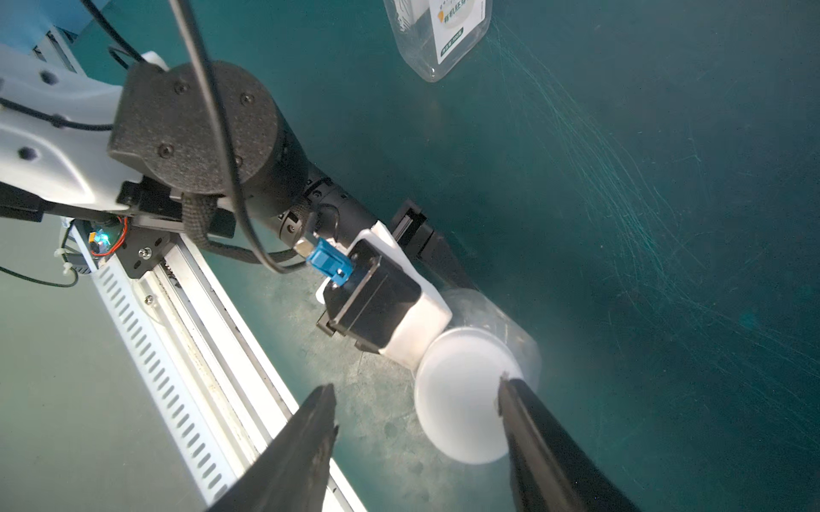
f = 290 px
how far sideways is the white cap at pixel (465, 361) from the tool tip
20 millimetres to the right

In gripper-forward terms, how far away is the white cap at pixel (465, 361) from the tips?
15 millimetres

